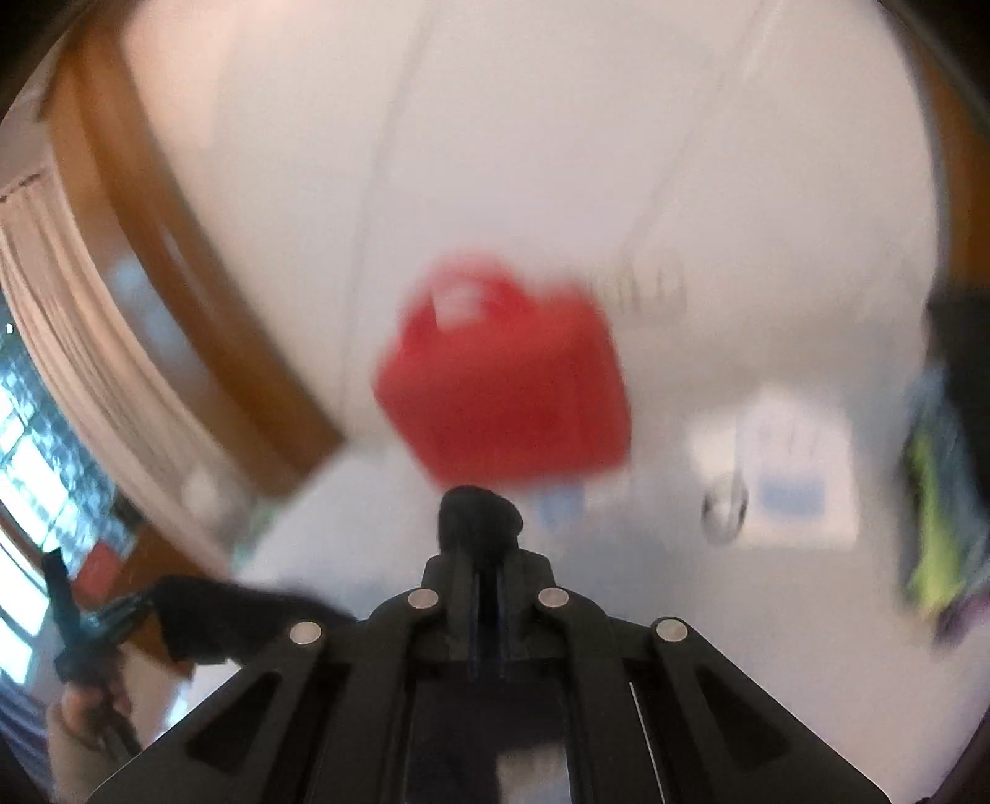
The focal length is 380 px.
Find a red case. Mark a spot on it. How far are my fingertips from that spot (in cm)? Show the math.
Where the fingertips would meet: at (491, 526), depth: about 12.9 cm
Red case: at (513, 394), depth: about 42.1 cm
Forward = object depth - fingertip depth = 42.1 - 12.9 = 29.2 cm
Right of the fingertips: about 2.7 cm
Down from the fingertips: about -6.6 cm
Straight-line distance = sqrt(forward^2 + right^2 + down^2) = sqrt(29.2^2 + 2.7^2 + (-6.6)^2) = 30.1 cm
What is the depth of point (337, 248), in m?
0.626
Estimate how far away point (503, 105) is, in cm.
39.5
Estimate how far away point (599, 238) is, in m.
0.514
